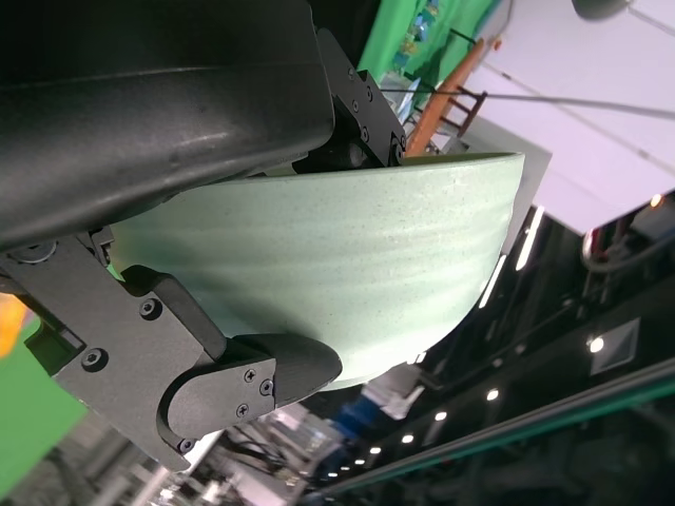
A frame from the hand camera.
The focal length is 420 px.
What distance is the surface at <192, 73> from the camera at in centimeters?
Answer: roughly 5.1 cm
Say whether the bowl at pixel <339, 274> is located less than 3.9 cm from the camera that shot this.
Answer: nope
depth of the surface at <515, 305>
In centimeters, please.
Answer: roughly 509.3 cm
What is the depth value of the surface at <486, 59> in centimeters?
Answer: roughly 162.0 cm
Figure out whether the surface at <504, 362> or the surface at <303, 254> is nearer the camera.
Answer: the surface at <303, 254>
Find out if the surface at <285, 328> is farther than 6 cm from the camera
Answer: yep
